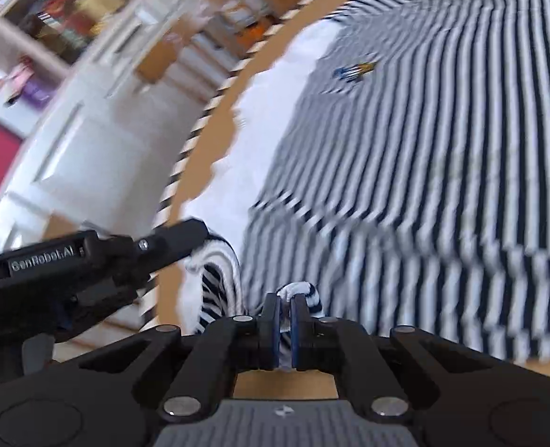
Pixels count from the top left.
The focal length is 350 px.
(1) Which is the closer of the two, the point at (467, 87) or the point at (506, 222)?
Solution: The point at (506, 222) sits closer.
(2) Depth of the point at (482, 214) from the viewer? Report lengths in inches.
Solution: Roughly 8.3 inches from the viewpoint.
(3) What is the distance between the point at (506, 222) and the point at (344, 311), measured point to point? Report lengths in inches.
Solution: I get 5.2 inches.
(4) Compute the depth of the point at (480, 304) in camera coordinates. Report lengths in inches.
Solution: Depth: 7.4 inches.
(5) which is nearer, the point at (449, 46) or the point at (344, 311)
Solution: the point at (344, 311)
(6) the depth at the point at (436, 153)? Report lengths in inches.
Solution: About 10.2 inches.
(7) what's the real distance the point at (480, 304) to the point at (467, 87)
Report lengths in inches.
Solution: About 7.6 inches apart.
